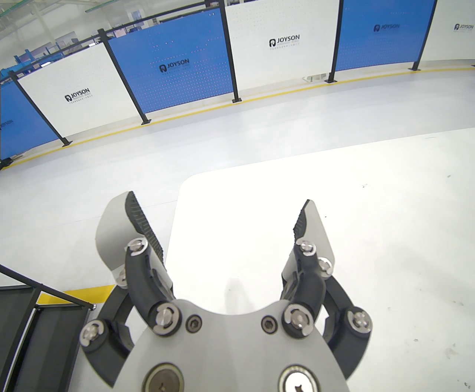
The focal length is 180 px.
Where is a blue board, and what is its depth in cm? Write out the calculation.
Pixel: (175, 61)
Opposite edges: (124, 74), (226, 49)
Apparent size = sqrt((226 - 124)**2 + (74 - 49)**2) = 105 px
Actual size ~ 128.3 cm
Depth = focal length * actual size / apparent size = 180 * 128.3 / 105 = 219.9 cm
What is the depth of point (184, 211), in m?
0.369
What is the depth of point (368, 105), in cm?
192.0
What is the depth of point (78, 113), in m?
2.287
